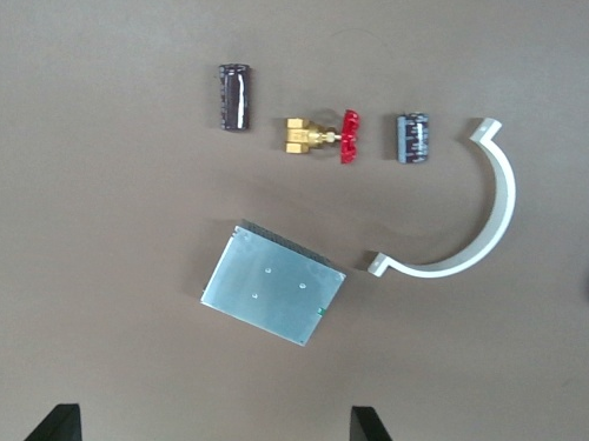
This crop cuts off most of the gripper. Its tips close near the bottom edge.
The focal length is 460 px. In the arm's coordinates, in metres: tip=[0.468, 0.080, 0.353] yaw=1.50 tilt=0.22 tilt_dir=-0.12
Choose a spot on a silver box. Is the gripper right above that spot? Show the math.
Silver box: pixel (272, 284)
Going straight down, the gripper lands at: (237, 216)
Gap right in the image ~ 0.037 m
Gap up in the image ~ -0.068 m
Image right, in the arm's axes = (cos(yaw), sin(yaw)) = (cos(1.50), sin(1.50)) = (0.071, 0.997)
Image up, in the arm's axes = (-sin(yaw), cos(yaw)) = (-0.997, 0.071)
Move = gap right * image right + gap up * image up = 0.037 * (0.071, 0.997) + (-0.068) * (-0.997, 0.071) = (0.070, 0.032) m
New position = tip + move = (0.468, 0.080) + (0.070, 0.032) = (0.538, 0.112) m
Length of the move = sqrt(0.070**2 + 0.032**2) = 0.077 m
Lined up (within 0.02 m)? 0.077 >= 0.02, so no
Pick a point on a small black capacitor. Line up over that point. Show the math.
Small black capacitor: pixel (233, 74)
Going straight down, the gripper lands at: (237, 216)
Gap right in the image ~ 0.001 m
Gap up in the image ~ 0.146 m
Image right, in the arm's axes = (cos(yaw), sin(yaw)) = (cos(1.50), sin(1.50)) = (0.071, 0.997)
Image up, in the arm's axes = (-sin(yaw), cos(yaw)) = (-0.997, 0.071)
Move = gap right * image right + gap up * image up = 0.001 * (0.071, 0.997) + 0.146 * (-0.997, 0.071) = (-0.145, 0.011) m
New position = tip + move = (0.468, 0.080) + (-0.145, 0.011) = (0.323, 0.091) m
Length of the move = sqrt((-0.145)**2 + 0.011**2) = 0.145 m
Lined up to begin with (within 0.02 m)? 0.145 >= 0.02, so no
